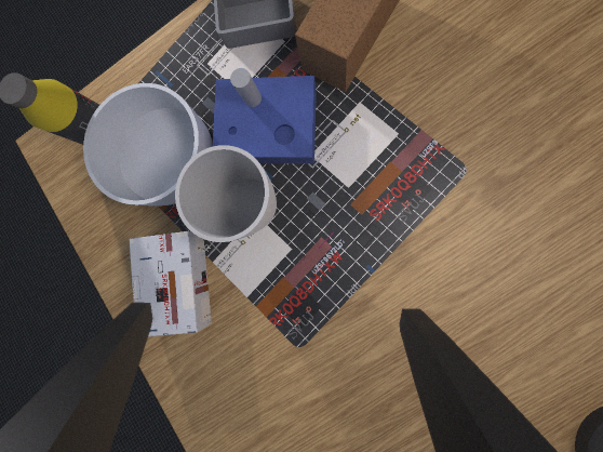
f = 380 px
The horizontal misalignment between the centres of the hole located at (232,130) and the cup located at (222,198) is 8 cm.
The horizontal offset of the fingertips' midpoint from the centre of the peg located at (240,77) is 19 cm.
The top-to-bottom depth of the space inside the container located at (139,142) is 6 cm.
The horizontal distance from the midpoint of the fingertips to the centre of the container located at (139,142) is 23 cm.
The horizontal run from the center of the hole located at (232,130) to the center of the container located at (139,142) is 10 cm.
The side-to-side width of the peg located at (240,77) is 2 cm.
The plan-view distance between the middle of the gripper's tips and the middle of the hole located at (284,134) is 14 cm.
